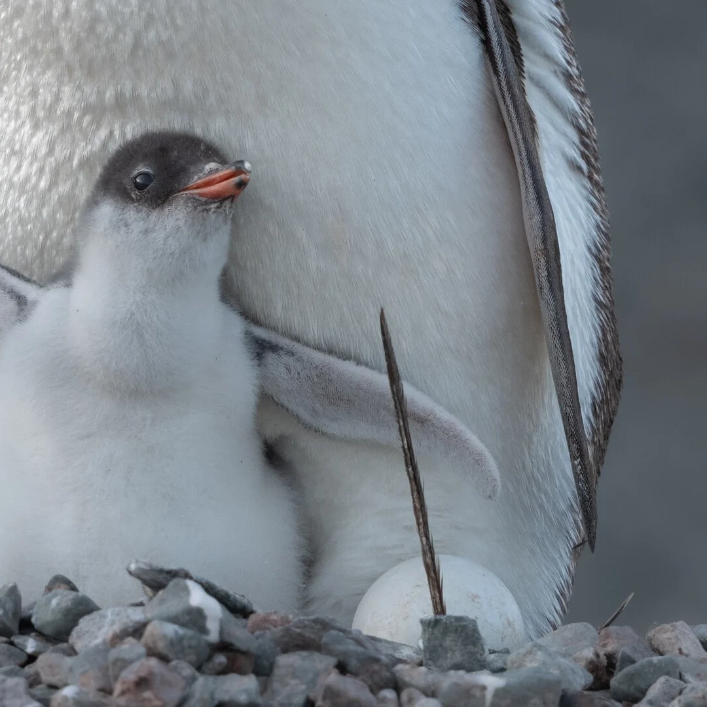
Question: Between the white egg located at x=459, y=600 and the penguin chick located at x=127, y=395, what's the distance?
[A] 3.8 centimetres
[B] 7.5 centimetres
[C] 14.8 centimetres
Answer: [C] 14.8 centimetres

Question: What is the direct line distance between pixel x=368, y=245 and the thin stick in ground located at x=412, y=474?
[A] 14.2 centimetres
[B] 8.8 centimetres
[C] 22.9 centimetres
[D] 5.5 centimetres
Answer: [A] 14.2 centimetres

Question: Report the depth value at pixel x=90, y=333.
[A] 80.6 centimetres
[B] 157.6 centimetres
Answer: [A] 80.6 centimetres

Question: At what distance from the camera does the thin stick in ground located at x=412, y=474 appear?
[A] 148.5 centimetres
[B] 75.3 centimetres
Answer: [B] 75.3 centimetres

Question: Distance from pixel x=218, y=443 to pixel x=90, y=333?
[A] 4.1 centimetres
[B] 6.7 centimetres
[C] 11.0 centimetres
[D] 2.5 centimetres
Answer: [B] 6.7 centimetres

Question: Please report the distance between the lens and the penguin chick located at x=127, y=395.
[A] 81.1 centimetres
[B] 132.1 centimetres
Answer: [A] 81.1 centimetres

